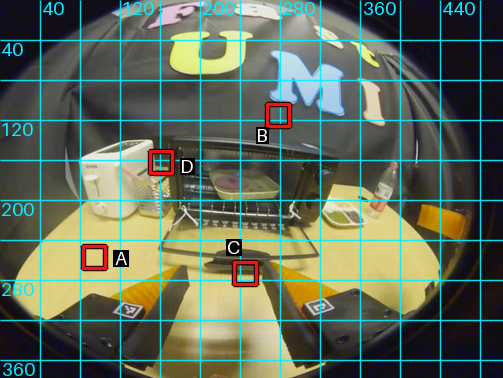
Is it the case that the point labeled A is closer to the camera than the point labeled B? Yes
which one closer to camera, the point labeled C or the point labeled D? point labeled C
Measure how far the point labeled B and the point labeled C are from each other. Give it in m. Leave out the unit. 0.596
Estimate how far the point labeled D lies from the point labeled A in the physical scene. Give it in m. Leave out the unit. 0.495
